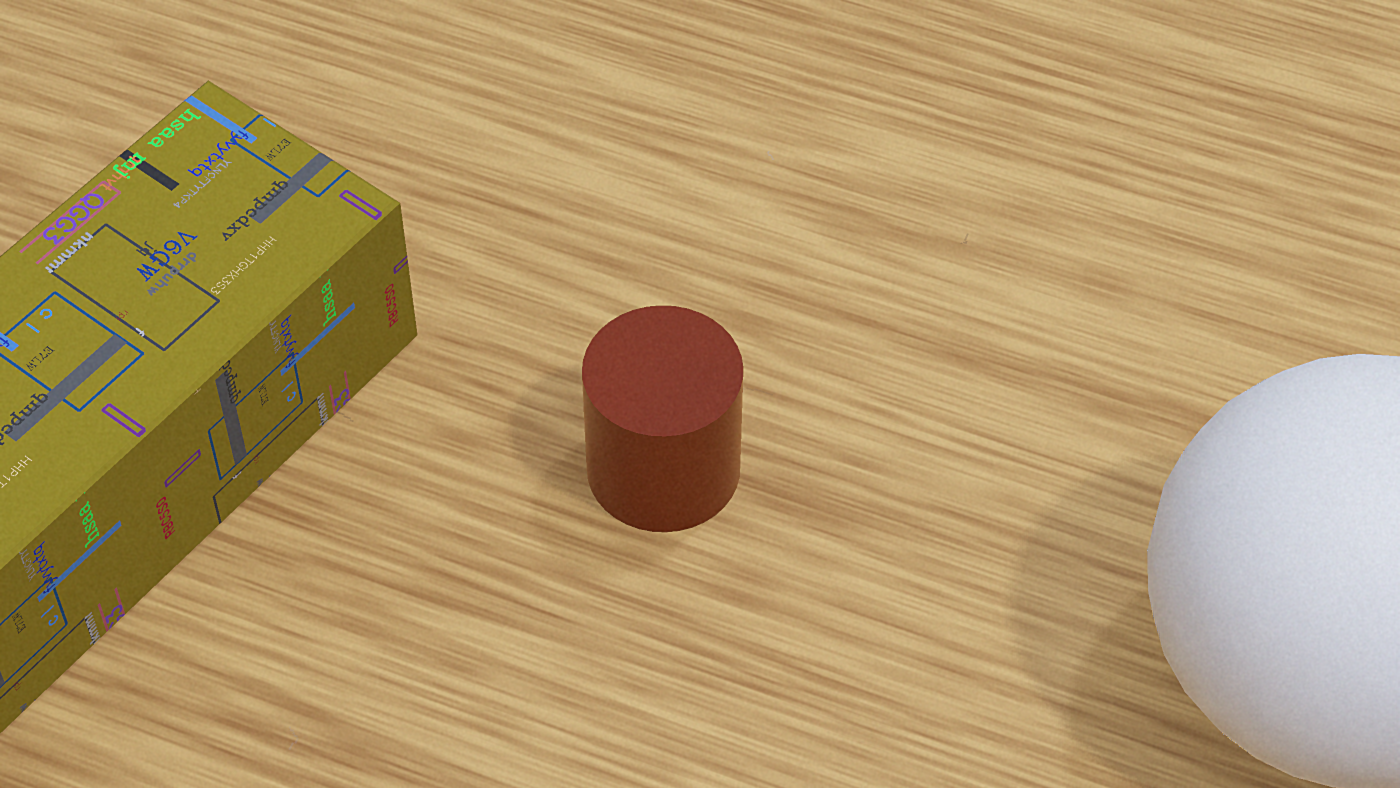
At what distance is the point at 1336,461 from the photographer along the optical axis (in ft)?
1.303

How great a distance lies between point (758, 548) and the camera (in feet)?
1.524

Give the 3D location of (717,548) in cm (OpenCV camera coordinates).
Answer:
(0.3, 2.6, 46.5)

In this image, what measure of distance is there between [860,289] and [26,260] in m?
0.147

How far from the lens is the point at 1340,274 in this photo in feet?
1.638

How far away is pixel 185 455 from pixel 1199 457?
0.528 ft

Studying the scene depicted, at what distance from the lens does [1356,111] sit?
52.2cm

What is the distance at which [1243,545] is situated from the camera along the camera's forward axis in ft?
1.314

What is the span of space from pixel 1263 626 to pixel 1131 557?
0.066 meters

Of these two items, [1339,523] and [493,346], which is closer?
[1339,523]

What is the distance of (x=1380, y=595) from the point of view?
0.391 metres

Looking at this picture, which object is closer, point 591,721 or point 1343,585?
point 1343,585

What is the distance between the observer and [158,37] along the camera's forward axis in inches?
20.91

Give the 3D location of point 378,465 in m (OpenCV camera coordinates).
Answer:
(-0.055, 0.012, 0.474)

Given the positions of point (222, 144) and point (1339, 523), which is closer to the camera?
point (1339, 523)

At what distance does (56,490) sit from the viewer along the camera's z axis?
0.424 meters

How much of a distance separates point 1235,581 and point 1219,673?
0.051 feet

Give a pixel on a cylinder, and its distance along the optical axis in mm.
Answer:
[663,417], 445 mm
